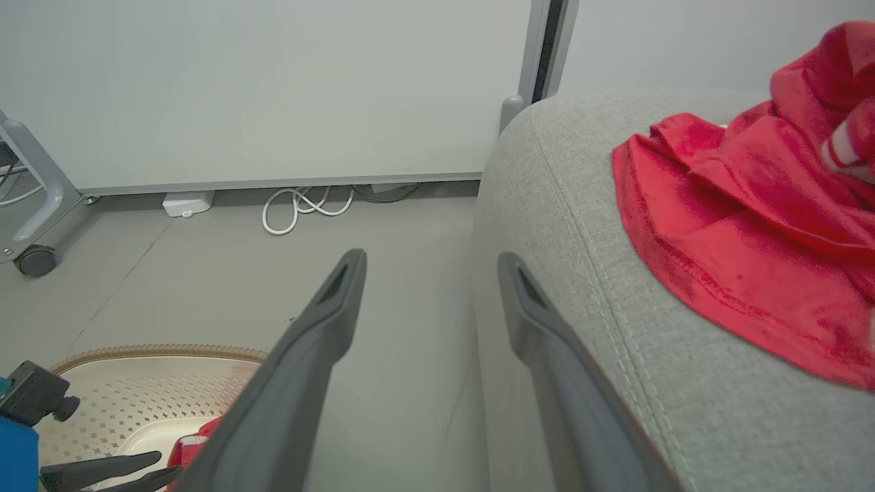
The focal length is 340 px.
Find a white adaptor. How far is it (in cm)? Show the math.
Position in the image: (186, 203)
Endpoints: (163, 206), (211, 203)
Size in pixels = sqrt((211 - 163)^2 + (206 - 203)^2) = 48 px
Physical size: about 9.9 cm
Distance from the camera = focal length * physical size / size in pixels = 340 * 9.9 / 48 = 70.1 cm
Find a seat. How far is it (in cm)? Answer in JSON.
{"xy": [547, 205], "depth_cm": 23.7}
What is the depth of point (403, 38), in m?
0.53
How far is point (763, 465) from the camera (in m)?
0.10
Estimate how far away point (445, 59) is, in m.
0.55
